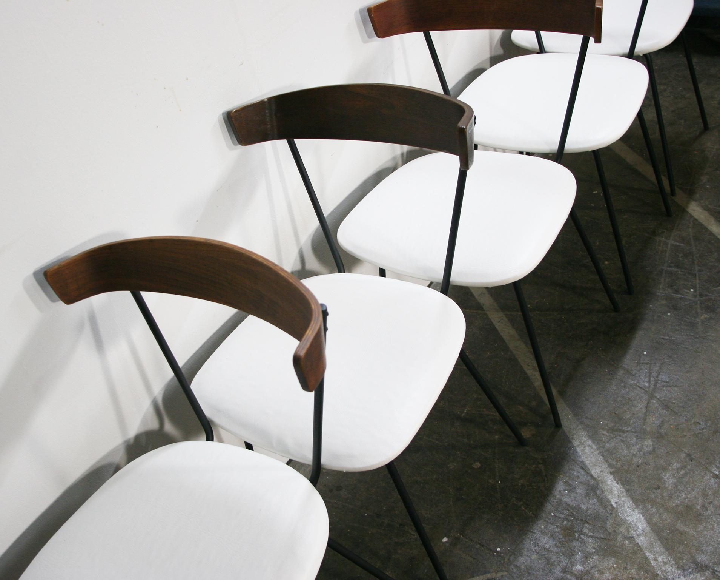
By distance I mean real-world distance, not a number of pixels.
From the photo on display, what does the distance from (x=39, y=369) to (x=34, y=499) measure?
217mm

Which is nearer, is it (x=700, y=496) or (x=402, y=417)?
(x=402, y=417)

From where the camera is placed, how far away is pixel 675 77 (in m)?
2.71

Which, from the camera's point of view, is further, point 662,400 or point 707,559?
point 662,400

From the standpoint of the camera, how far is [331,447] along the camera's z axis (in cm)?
98

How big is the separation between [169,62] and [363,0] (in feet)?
1.95

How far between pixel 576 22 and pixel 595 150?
1.11 ft

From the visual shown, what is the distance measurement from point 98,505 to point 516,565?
0.82m

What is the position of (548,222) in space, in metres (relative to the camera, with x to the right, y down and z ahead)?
(0.38, -0.14, 1.30)

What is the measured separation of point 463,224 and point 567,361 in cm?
59

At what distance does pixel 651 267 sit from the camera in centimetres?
191

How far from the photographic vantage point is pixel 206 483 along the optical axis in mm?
969

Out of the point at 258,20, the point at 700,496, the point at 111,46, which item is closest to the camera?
the point at 111,46

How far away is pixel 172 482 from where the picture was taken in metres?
0.98

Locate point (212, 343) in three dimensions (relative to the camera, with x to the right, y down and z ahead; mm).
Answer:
(-294, 105, 1271)

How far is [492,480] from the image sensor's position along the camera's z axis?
1.46m

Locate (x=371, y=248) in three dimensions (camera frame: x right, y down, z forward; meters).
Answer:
(0.02, -0.09, 1.33)

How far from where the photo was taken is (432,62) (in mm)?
1765

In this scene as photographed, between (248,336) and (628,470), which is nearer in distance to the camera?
(248,336)

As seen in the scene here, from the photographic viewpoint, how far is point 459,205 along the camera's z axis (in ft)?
3.69

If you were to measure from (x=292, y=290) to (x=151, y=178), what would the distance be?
0.39 meters

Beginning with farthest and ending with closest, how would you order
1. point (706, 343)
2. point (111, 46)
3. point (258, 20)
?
point (706, 343) > point (258, 20) > point (111, 46)

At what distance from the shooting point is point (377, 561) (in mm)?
1352
